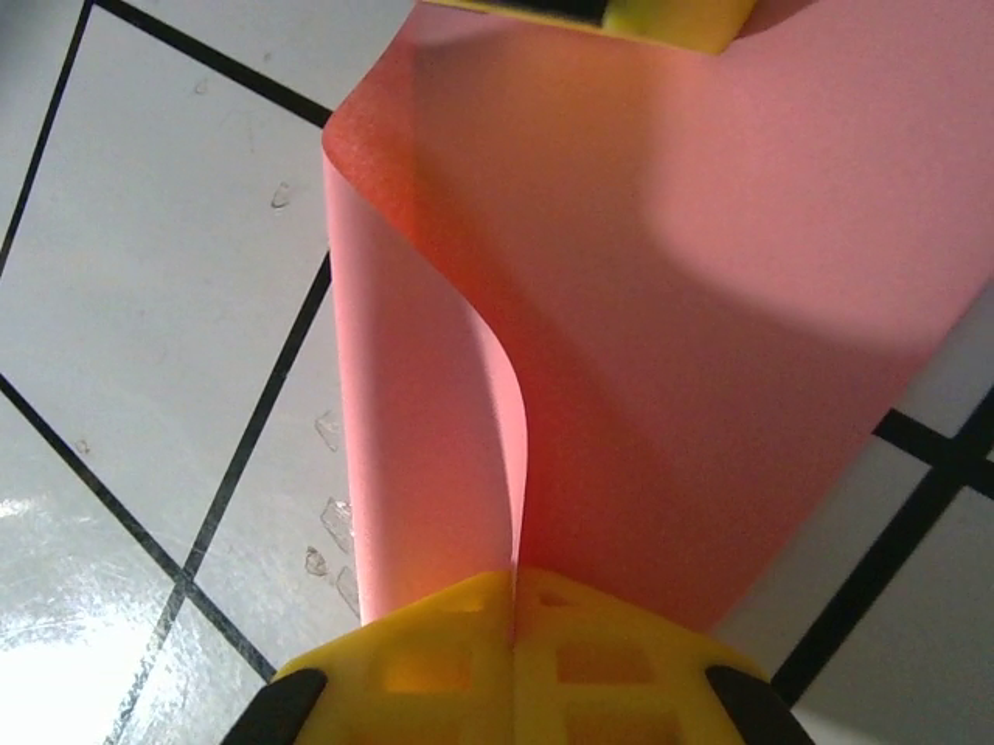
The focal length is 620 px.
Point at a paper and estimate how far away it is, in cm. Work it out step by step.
Pixel: (688, 263)
Edge pixels: (337, 314), (960, 314)
Span in pixels = 960 - 337 = 623 px
Real span ≈ 9.3 cm
Depth = focal length · real span / span in pixels = 620 · 9.3 / 623 = 9.3 cm
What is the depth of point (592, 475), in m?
0.091
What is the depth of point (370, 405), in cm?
10.7
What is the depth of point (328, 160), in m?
0.112
